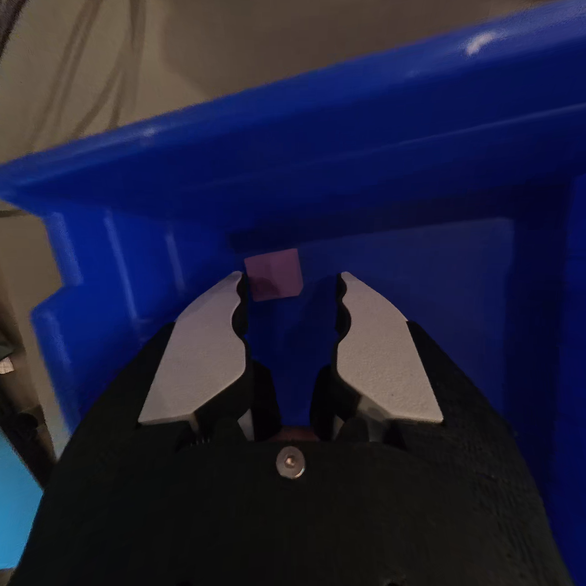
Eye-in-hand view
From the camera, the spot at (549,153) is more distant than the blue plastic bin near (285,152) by 24 mm.
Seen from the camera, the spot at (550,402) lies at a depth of 143 mm.
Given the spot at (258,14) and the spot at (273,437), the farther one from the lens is the spot at (273,437).
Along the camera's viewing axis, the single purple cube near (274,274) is 151 mm out.
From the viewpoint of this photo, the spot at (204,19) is 136 mm away.
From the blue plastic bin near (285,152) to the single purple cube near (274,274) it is 92 mm.
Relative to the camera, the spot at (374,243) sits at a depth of 144 mm.
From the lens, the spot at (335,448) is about 52 mm away.
